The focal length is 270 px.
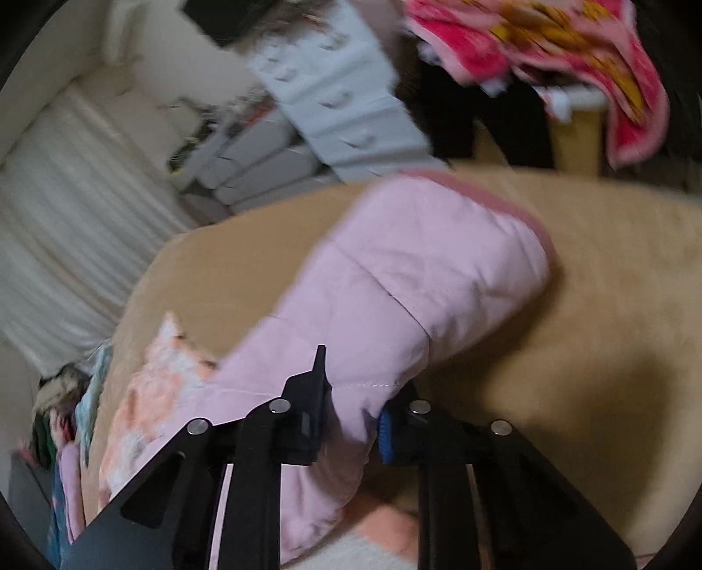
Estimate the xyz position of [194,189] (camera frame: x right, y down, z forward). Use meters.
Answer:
(-1.529, -0.972, 2.206)

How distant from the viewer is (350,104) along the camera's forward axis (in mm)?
813

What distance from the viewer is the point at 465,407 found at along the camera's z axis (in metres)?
0.112

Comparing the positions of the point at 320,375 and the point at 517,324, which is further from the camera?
the point at 517,324

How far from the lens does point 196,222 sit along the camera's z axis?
2297 mm

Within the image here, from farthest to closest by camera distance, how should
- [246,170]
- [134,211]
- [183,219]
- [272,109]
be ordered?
[183,219], [134,211], [246,170], [272,109]

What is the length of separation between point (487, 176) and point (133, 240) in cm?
269.1

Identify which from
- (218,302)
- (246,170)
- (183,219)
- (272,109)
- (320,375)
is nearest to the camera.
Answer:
(320,375)

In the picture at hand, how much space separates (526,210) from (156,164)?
9.569ft

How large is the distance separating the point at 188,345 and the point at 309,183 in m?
1.125

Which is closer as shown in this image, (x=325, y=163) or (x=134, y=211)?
(x=325, y=163)

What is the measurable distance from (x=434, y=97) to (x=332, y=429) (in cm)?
75.7

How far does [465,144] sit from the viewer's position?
0.614 meters

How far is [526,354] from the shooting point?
0.354ft

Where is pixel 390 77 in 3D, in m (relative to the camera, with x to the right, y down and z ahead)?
(0.130, -0.670, 0.656)

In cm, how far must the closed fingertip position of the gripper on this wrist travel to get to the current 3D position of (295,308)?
7.7

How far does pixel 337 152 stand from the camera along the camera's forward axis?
1.052 m

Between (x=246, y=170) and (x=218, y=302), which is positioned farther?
(x=246, y=170)

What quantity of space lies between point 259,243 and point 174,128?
278.5 centimetres

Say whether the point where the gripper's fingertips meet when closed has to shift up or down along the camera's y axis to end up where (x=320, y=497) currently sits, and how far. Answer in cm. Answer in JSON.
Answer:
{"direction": "down", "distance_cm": 4.8}

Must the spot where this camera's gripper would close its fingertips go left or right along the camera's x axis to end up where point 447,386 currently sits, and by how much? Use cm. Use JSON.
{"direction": "right", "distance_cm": 4.9}

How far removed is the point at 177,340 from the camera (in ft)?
1.109

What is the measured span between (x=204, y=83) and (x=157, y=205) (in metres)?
1.229

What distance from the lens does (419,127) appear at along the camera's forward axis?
26.31 inches

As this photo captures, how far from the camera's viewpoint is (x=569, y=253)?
12.1cm

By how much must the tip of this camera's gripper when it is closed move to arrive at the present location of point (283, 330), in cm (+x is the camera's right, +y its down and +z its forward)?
(-5.0, -0.5, 6.3)

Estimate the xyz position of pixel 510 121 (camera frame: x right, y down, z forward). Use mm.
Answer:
(406, -418, 488)
